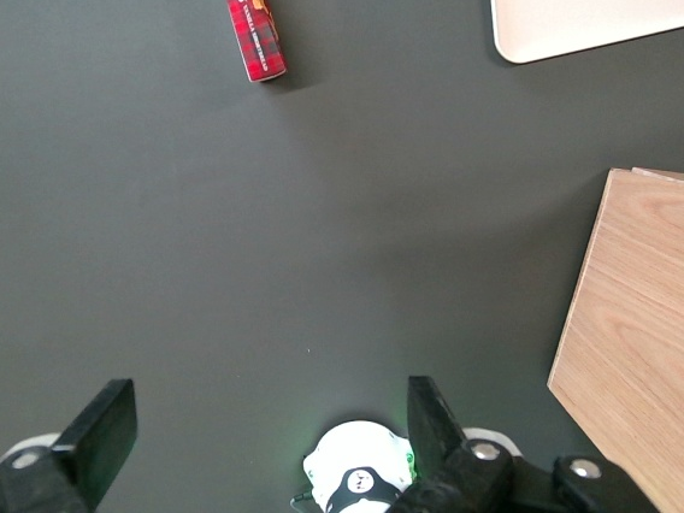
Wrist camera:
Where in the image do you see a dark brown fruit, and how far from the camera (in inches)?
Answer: I can't spot any dark brown fruit.
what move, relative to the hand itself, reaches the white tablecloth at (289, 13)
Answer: This photo doesn't show any white tablecloth.
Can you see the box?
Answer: Yes.
